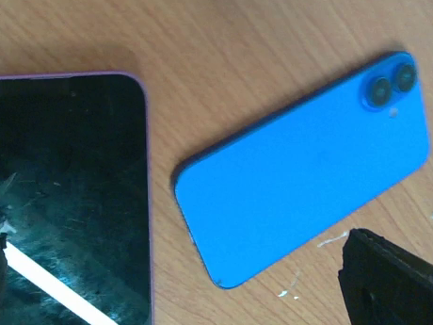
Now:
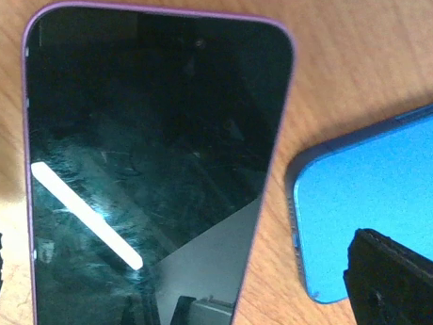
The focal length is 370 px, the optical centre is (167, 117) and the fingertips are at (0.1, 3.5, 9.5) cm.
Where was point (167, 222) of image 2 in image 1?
[75, 233]
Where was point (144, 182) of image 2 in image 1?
[51, 202]
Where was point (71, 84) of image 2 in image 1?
out of view
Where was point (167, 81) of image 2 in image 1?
[54, 123]
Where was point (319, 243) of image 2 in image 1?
[210, 236]
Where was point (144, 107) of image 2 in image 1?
[41, 144]
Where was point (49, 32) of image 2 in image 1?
out of view
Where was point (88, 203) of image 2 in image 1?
[10, 225]
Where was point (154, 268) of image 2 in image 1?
[74, 274]
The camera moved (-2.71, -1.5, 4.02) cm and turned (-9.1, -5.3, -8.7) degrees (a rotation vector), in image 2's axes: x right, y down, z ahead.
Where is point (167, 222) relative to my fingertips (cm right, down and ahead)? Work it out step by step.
In image 1: (75, 233)
Lens distortion: small
Corrected for the turn = (75, 233) rotated by (9.1, 5.3, 8.7) degrees = (102, 158)
Parallax in x = 102 − 167 = -65 px
Pixels from centre = 102 − 167 = -65 px
Depth = (focal length × move right − pixels from centre × move ahead) / parallax = (370 × (-2.71) − (-65) × 4.02) / (-65) = (-1002.7 − (-261.3)) / (-65) = -741.4 / (-65) = 11.4 cm
Right of the camera = (x − centre x) × depth / focal length = (167 − 167) × 11.4 / 370 = 0.0 cm
Down from the camera = (y − centre y) × depth / focal length = (222 − 117) × 11.4 / 370 = 3.2 cm
From the fingertips = (right, down, depth) − fingertips = (0.0, 3.2, 11.4) − (0.1, 3.5, 9.5) = (-0.1, -0.3, 1.9) cm
Between the fingers? no
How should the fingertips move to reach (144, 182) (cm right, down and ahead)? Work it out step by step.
In image 1: (51, 202)
Lens distortion: small
Corrected for the turn = (51, 202) rotated by (9.1, 5.3, 8.7) degrees = (83, 126)
Parallax in x = 83 − 144 = -61 px
Pixels from centre = 83 − 167 = -84 px
Depth = (focal length × move right − pixels from centre × move ahead) / parallax = (370 × (-2.71) − (-84) × 4.02) / (-61) = (-1002.7 − (-337.68)) / (-61) = -665.02 / (-61) = 10.9 cm
Right of the camera = (x − centre x) × depth / focal length = (144 − 167) × 10.9 / 370 = -0.7 cm
Down from the camera = (y − centre y) × depth / focal length = (182 − 117) × 10.9 / 370 = 1.9 cm
From the fingertips = (right, down, depth) − fingertips = (-0.7, 1.9, 10.9) − (0.1, 3.5, 9.5) = (-0.8, -1.6, 1.4) cm
Between the fingers? no
